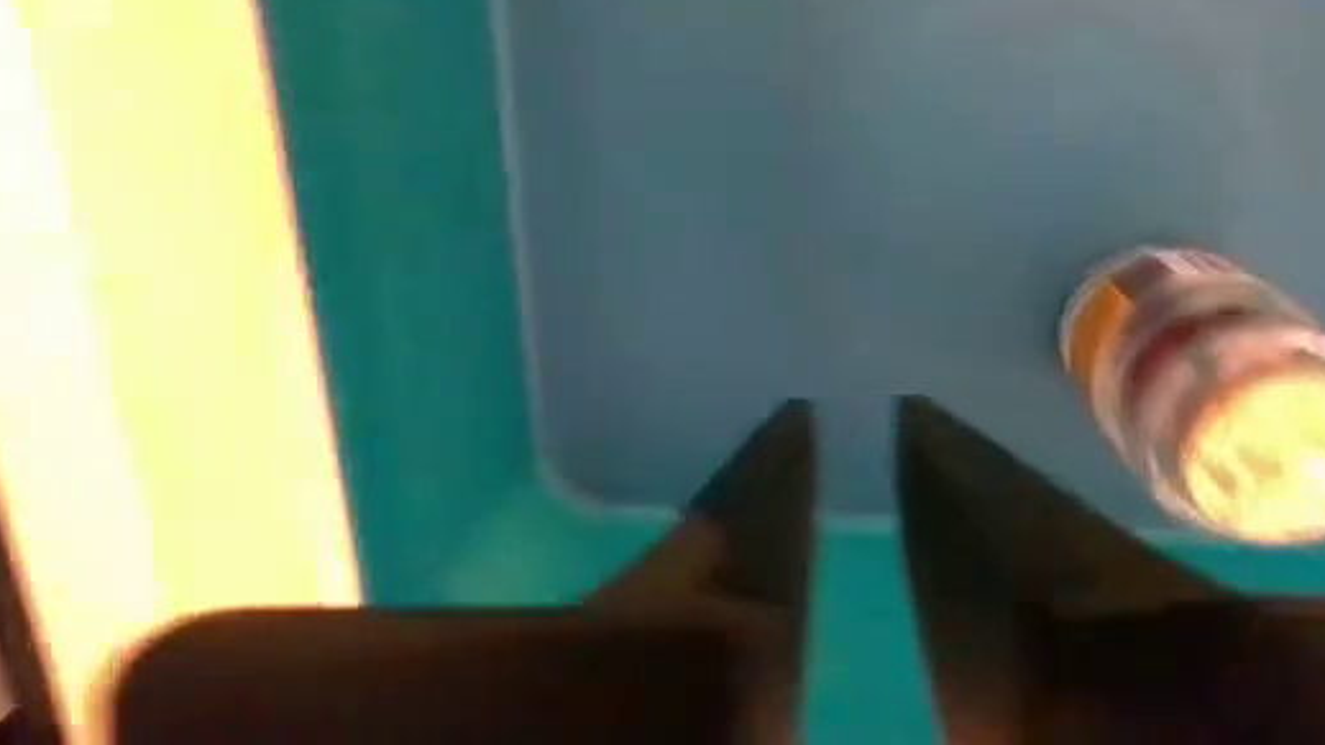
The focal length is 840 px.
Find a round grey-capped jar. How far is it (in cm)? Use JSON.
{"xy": [1221, 387], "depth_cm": 13.4}
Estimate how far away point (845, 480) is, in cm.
20.6
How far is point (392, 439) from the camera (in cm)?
15.7
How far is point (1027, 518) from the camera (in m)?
0.072
